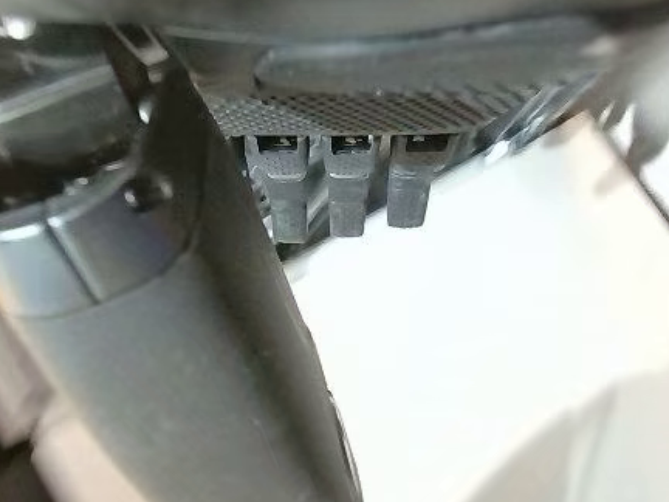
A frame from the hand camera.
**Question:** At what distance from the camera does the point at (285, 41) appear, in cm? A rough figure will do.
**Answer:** about 6 cm

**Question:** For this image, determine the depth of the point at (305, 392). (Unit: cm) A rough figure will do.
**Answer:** about 7 cm

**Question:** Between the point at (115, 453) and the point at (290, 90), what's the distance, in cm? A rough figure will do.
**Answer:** about 6 cm

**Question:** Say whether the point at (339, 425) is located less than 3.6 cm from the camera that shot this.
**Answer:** no

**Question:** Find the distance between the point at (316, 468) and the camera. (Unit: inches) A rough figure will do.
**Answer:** about 3 in

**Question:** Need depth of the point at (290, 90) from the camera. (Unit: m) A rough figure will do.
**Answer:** about 0.07 m

